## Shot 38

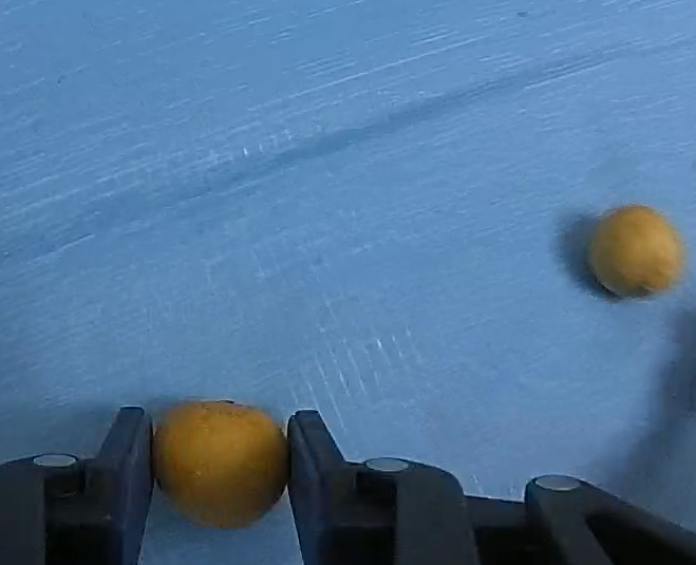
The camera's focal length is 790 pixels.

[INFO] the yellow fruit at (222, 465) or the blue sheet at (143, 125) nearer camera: The yellow fruit.
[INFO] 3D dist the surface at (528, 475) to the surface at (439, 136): 9.4 cm.
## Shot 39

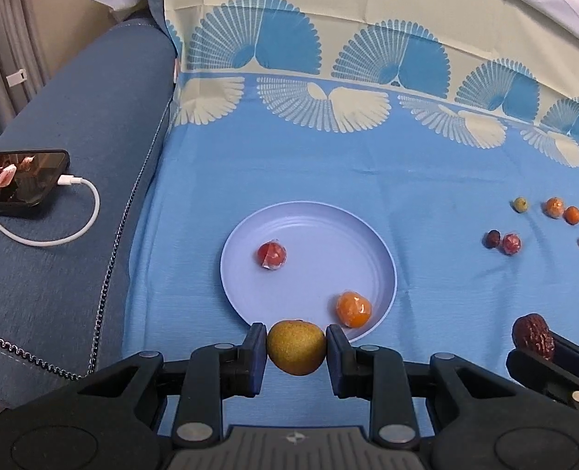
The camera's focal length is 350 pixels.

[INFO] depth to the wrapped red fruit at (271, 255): 38.7 cm.
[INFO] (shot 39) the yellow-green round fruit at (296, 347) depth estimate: 13.2 cm.
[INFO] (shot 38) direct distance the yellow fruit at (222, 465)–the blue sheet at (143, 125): 10.2 cm.
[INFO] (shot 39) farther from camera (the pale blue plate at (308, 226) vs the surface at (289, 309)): The pale blue plate at (308, 226).
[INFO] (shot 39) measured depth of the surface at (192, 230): 43.0 cm.
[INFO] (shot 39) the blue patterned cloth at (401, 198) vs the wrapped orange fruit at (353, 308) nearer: The wrapped orange fruit.
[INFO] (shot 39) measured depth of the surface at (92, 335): 27.0 cm.
